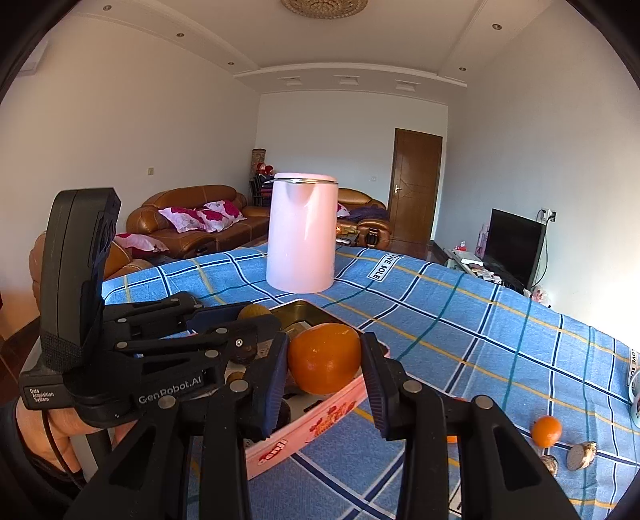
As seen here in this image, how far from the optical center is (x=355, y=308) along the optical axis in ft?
1.351

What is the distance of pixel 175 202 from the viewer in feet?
7.367

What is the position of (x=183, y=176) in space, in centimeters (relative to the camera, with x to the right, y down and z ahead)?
(-180.9, -129.2, 263.2)

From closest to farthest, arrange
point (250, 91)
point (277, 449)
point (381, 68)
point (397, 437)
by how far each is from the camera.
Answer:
point (397, 437) < point (277, 449) < point (381, 68) < point (250, 91)

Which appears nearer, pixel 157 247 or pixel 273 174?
pixel 157 247

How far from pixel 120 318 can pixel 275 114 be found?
192.73 inches

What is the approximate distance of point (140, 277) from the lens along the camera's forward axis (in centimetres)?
37.5

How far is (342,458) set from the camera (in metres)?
0.165

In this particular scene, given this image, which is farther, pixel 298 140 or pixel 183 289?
pixel 298 140

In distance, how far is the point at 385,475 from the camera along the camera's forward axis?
147 millimetres

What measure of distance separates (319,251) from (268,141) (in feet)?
14.864

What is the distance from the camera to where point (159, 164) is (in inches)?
86.20

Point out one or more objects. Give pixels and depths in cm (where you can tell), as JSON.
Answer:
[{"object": "blue checked cloth", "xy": [480, 320], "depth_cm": 35.5}, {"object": "small orange", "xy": [546, 430]}]

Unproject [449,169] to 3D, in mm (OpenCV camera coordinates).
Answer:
(2125, -1787, 3482)

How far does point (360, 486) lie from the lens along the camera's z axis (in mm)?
138

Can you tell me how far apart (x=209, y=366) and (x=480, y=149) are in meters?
3.295

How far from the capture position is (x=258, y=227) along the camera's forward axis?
9.383 ft

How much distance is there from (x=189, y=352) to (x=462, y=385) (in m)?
0.290
